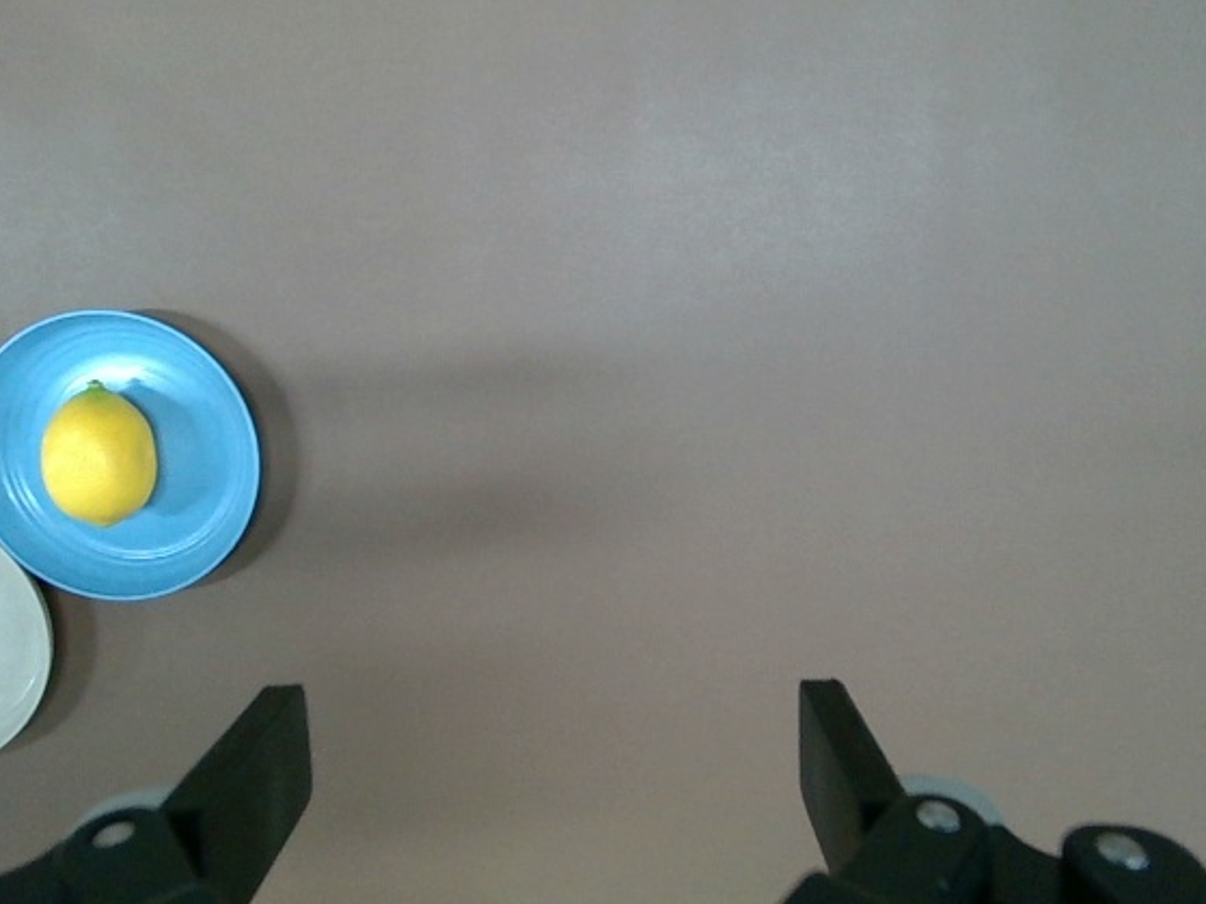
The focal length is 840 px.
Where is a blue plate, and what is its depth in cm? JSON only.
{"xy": [167, 546], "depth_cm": 57.7}
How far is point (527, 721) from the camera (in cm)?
60.6
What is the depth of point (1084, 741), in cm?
60.4
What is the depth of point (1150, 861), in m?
0.09
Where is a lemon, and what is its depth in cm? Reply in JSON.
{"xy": [96, 445], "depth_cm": 52.2}
